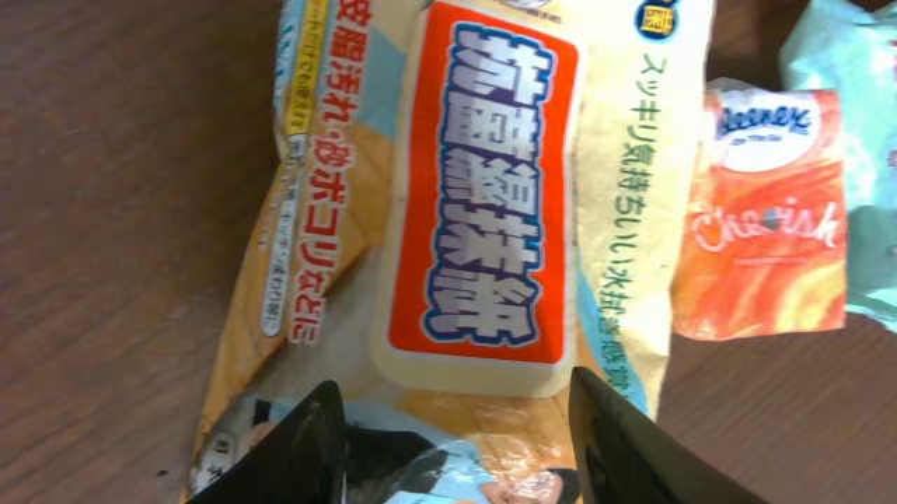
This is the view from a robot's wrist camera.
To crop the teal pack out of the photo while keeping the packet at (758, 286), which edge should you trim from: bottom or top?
top
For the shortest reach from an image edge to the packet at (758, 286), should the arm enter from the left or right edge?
right
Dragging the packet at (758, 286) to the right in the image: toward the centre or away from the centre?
away from the centre
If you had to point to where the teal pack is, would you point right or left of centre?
right
